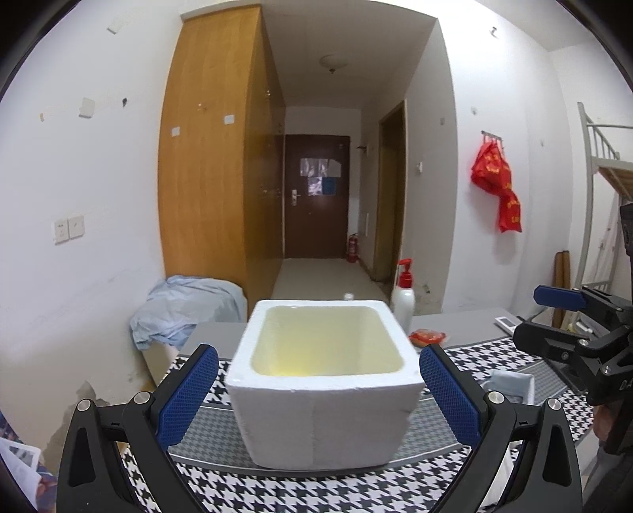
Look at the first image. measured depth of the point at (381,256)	294.1 cm
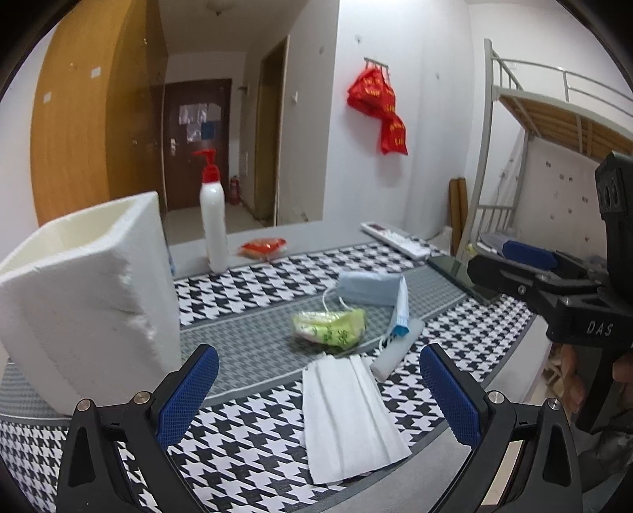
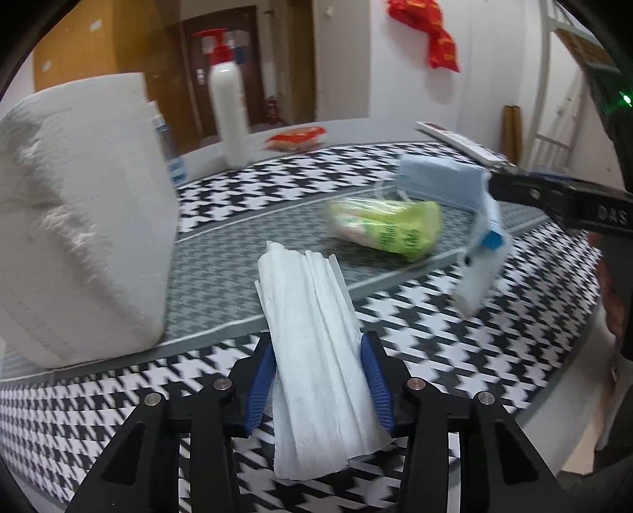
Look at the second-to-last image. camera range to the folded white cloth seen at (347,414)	17.7 cm
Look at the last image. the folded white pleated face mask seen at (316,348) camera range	10.6 cm
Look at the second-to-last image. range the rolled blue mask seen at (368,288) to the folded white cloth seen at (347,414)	18.2 cm
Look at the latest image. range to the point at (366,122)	42.3 cm
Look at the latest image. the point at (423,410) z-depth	6.1 cm
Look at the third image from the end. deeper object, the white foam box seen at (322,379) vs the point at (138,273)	the point at (138,273)
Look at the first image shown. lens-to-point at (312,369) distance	35.5 cm
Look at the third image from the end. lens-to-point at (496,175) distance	108.2 cm
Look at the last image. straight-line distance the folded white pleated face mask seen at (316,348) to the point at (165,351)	10.1 cm
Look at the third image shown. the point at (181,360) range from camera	12.3 cm
